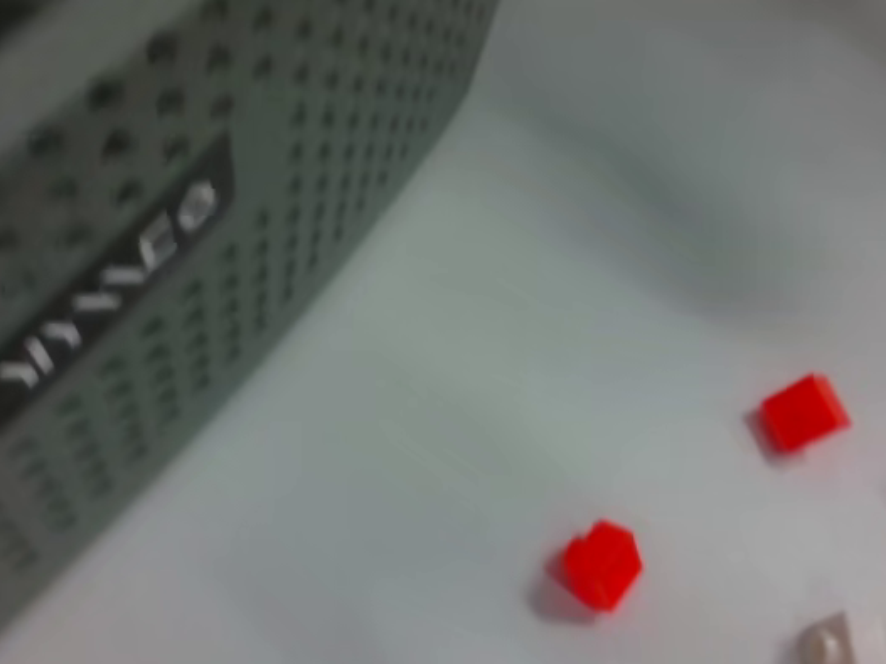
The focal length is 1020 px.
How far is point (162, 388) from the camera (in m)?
0.20
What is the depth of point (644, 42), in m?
0.33
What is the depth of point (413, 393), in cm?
27.0
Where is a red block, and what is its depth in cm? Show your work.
Location: (804, 413)
Edges: (788, 387), (815, 440)
Apparent size = sqrt((815 - 788)^2 + (440 - 387)^2) = 59 px
Actual size: about 1.5 cm
Distance = focal length * actual size / apparent size = 1020 * 1.5 / 59 = 25.9 cm
